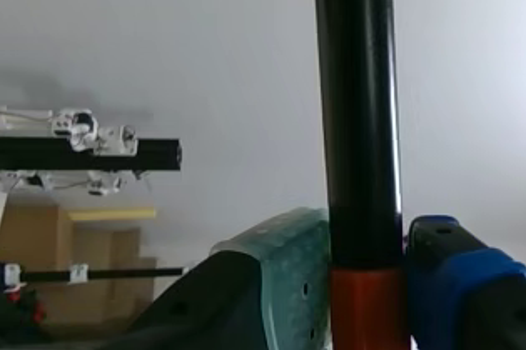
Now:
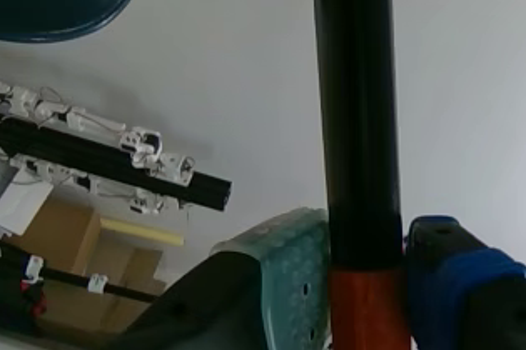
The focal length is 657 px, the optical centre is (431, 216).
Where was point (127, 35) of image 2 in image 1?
[18, 17]
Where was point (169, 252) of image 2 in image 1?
[146, 226]
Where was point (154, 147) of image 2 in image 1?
[88, 125]
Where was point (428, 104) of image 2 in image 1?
hidden
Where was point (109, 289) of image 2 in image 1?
[96, 275]
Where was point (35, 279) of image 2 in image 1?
[18, 286]
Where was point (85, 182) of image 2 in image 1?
[36, 180]
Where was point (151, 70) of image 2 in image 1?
[57, 47]
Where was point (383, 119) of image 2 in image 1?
on the gripper
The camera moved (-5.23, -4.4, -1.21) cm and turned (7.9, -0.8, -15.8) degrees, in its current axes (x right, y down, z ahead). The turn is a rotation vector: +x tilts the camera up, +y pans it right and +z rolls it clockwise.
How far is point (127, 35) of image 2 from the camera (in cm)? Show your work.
In image 1: (18, 17)
Lens distortion: too large to triangulate
Estimated depth ≈ 142.3 cm
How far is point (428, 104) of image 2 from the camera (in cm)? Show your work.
In image 1: hidden, so can't triangulate
Estimated depth ≈ 146.9 cm
